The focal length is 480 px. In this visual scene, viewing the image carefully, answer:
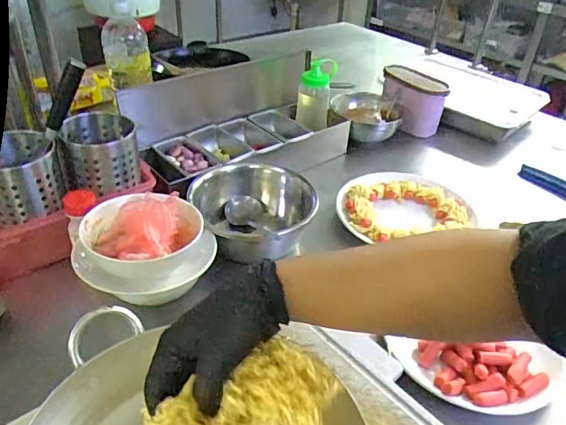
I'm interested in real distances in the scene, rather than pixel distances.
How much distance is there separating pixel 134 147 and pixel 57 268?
0.235 metres

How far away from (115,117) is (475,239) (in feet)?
2.179

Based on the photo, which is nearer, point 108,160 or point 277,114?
point 108,160

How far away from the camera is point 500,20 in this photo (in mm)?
2560

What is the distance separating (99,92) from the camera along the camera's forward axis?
1.298 meters

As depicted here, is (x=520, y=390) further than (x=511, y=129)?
No

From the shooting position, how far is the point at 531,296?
35.8 cm

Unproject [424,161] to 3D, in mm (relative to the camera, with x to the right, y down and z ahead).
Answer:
(370, -133, 1242)

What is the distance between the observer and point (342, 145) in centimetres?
113.0

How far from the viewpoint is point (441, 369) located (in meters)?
0.602

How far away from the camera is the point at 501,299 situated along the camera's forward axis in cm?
36.9

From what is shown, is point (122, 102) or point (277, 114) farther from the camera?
point (277, 114)

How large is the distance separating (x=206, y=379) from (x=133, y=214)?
34.9 cm

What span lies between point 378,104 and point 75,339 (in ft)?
3.078

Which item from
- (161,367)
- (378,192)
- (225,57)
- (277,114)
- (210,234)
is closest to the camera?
(161,367)

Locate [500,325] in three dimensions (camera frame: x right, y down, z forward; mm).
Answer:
(173, 89, 377)

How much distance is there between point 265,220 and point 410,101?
51.5 cm

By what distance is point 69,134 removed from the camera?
2.684 feet

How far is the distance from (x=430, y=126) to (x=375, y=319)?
35.60 inches

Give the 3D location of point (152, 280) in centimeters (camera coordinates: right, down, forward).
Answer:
(-18.2, 9.5, 66.3)

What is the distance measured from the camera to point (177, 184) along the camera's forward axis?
86.5 cm

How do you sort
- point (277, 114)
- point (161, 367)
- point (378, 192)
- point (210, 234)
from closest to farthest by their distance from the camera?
point (161, 367) < point (210, 234) < point (378, 192) < point (277, 114)

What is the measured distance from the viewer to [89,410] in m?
0.523
